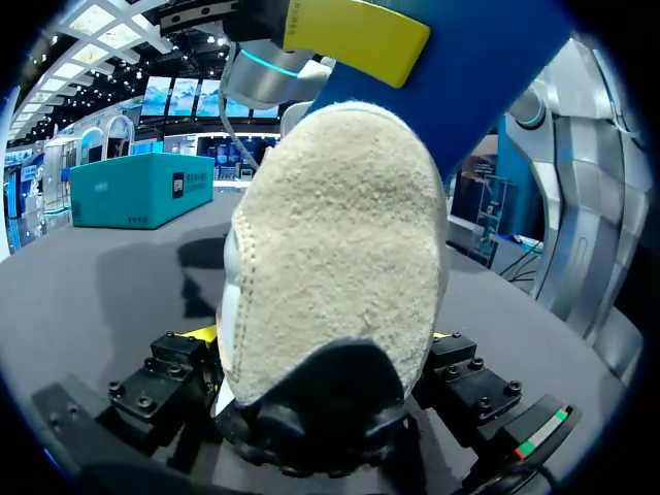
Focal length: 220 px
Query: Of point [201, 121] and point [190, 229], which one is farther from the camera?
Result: point [201, 121]
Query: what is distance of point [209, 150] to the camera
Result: 434.1 cm
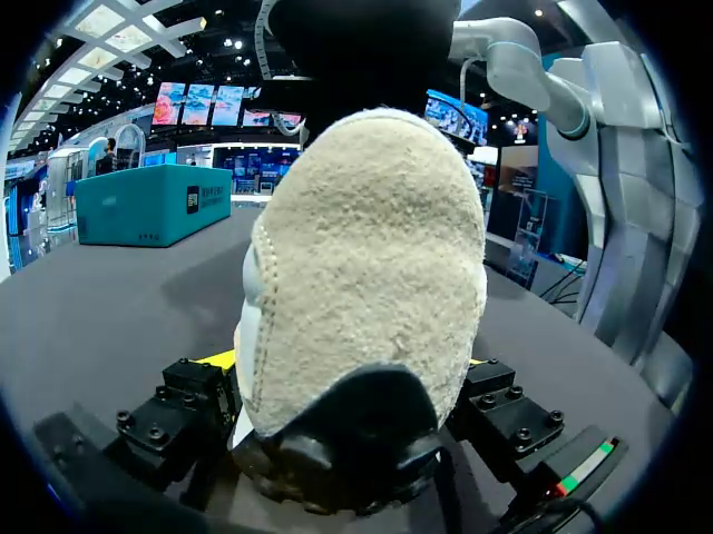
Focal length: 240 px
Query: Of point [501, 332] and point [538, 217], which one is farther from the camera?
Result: point [538, 217]
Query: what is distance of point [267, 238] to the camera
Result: 5.6 cm
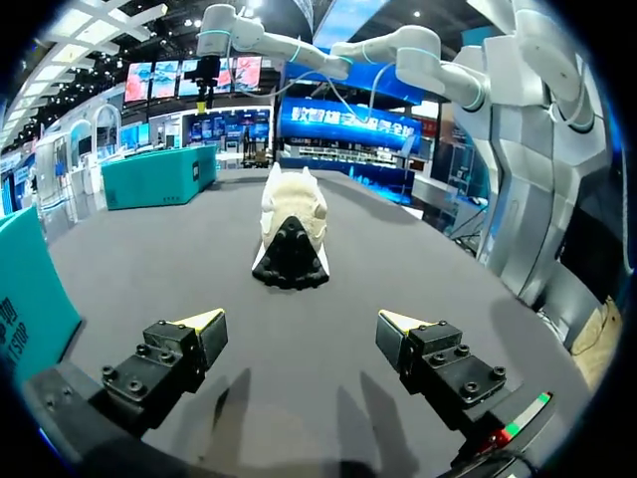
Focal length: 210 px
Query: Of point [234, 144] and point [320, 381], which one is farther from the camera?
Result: point [234, 144]
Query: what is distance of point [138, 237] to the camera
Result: 29.9 cm
